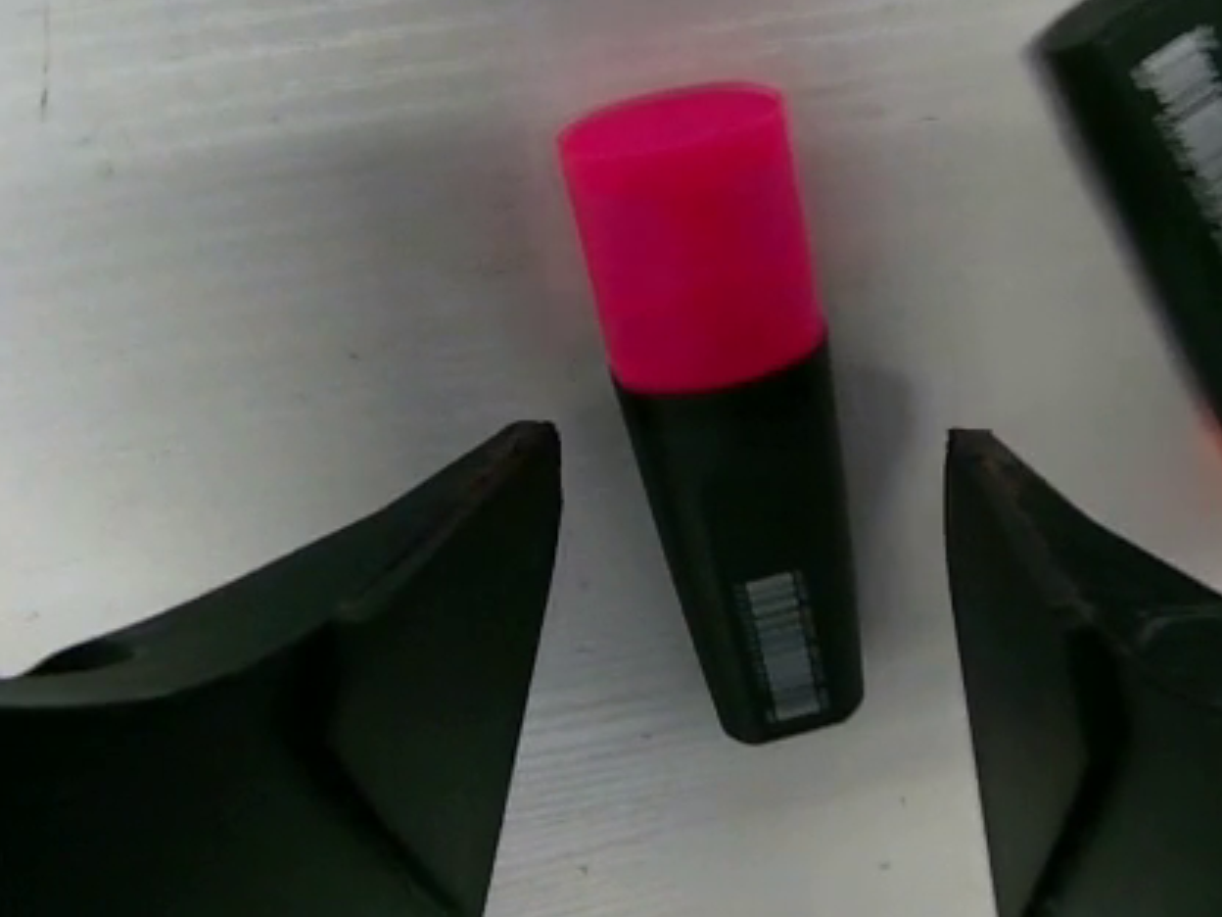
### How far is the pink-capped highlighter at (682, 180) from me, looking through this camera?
Its depth is about 12.7 centimetres.

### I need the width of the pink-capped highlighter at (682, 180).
2.6 centimetres

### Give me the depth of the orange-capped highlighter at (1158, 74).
Close to 13.6 centimetres.

